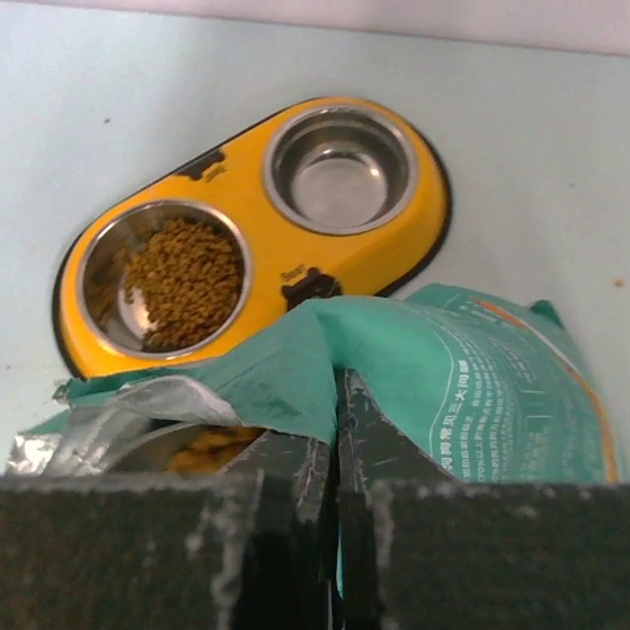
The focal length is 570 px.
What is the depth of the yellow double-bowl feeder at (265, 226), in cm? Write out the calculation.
Physical span ≈ 35.3 cm
Opposite edges: (54, 301), (442, 164)
Span in the image = √((442 − 54)² + (301 − 164)²) = 411 px
Depth = focal length × physical span / span in the image = 570 × 35.3 / 411 = 49.0 cm
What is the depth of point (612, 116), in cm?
56.4
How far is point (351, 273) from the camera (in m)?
0.460
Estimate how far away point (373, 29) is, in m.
0.596
